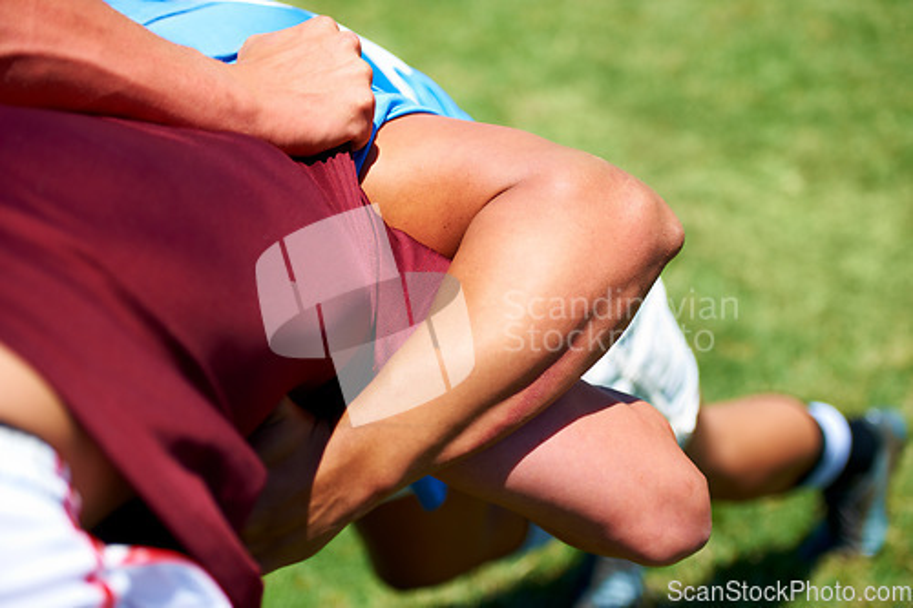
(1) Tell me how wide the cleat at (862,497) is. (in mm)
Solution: 93 millimetres
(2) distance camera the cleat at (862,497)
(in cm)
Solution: 216.4 centimetres
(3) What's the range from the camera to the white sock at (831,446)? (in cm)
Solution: 214.0 centimetres
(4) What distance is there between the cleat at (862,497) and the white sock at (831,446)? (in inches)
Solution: 4.0 inches
